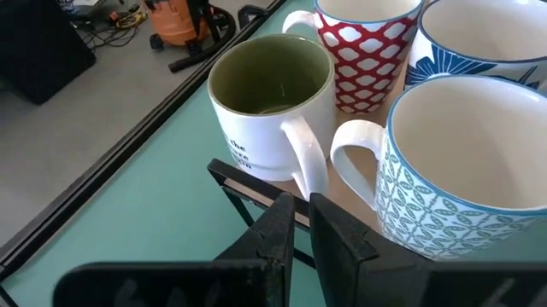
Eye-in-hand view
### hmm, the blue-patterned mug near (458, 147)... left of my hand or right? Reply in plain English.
Horizontally, the blue-patterned mug near (458, 147) is offset from the gripper to the right.

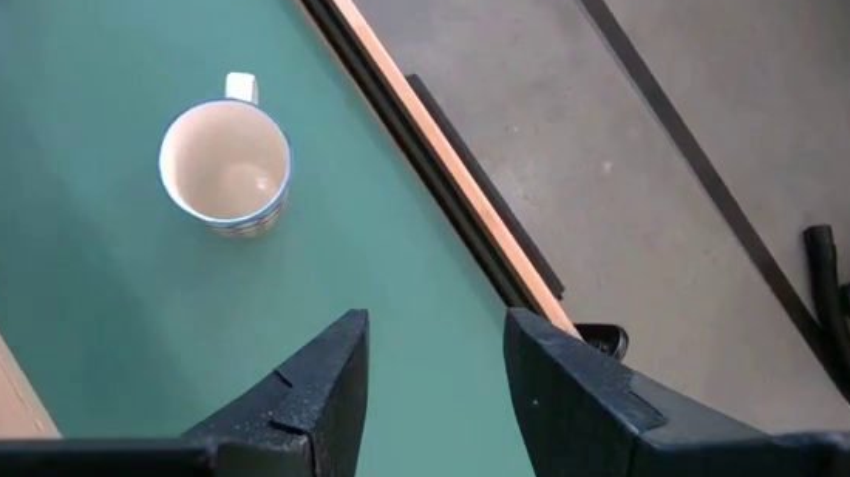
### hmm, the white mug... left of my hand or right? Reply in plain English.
Horizontally, the white mug is offset from the gripper to the left.

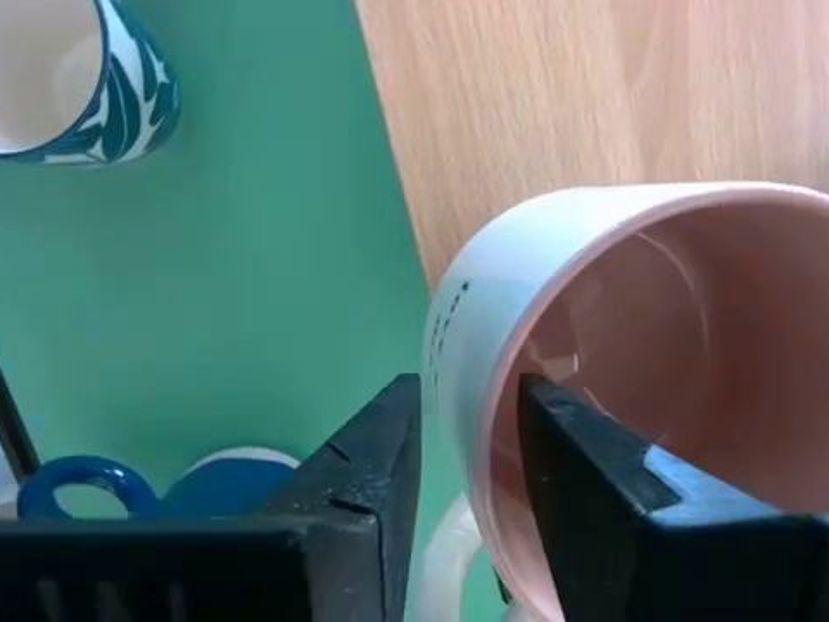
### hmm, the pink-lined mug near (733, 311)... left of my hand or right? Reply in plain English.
Horizontally, the pink-lined mug near (733, 311) is offset from the gripper to the right.

